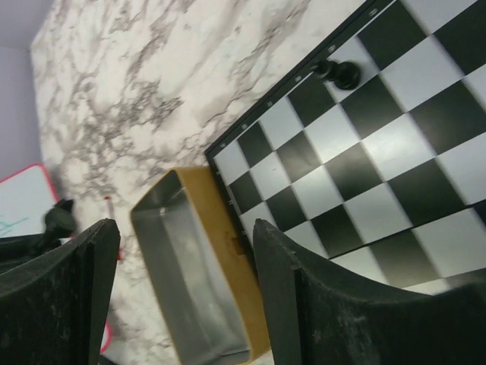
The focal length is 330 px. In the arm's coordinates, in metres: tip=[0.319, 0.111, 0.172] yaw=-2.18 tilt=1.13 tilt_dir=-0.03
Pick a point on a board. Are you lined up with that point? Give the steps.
Board: at (372, 166)
Spot straight below the gripper: (335, 206)
Error right in the image ≈ 0.027 m
Error up in the image ≈ 0.028 m
Image right, in the arm's axes = (cos(yaw), sin(yaw)) = (cos(-2.18), sin(-2.18)) = (-0.572, -0.820)
Image up, in the arm's axes = (-sin(yaw), cos(yaw)) = (0.820, -0.572)
Move = error right × image right + error up × image up = 0.027 × (-0.572, -0.820) + 0.028 × (0.820, -0.572) = (0.008, -0.038) m
Goal = tip + move = (0.319, 0.111) + (0.008, -0.038) = (0.327, 0.073) m
Distance to move = √(0.008² + (-0.038)²) = 0.039 m
Lined up (within 0.02 m)? 0.039 ≥ 0.02, so no
